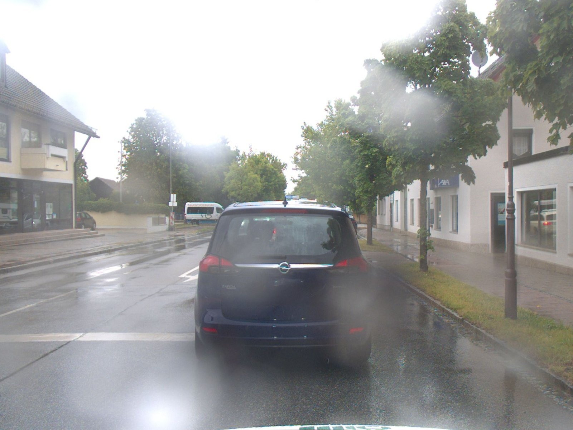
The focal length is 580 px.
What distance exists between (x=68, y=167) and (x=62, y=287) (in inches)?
972

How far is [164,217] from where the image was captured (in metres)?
48.4

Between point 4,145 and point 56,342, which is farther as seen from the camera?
point 4,145

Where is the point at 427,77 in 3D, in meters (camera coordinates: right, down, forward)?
(3.08, -2.86, 12.49)

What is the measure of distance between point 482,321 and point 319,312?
333 cm

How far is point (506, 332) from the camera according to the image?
6936mm

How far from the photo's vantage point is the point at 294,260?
5266 mm

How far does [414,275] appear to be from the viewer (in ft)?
43.8

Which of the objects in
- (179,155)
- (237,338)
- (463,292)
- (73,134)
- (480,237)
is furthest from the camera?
(179,155)

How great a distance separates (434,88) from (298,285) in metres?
8.63

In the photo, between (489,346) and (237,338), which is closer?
(237,338)

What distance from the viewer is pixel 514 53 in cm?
588

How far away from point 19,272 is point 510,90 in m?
14.9

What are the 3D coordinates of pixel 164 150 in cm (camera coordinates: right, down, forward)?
(-1130, -566, 5410)

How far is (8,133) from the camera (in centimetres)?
2925

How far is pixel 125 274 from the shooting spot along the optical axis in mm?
15031

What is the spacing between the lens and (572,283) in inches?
470

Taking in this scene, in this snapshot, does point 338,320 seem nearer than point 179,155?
Yes

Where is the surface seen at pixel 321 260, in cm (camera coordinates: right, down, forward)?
(31, 40, 527)

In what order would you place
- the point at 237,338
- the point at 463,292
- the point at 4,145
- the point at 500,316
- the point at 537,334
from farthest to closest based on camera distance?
the point at 4,145 → the point at 463,292 → the point at 500,316 → the point at 537,334 → the point at 237,338

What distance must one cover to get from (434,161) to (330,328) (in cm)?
915

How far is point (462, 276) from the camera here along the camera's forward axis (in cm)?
1334

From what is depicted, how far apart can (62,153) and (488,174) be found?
22.1 meters
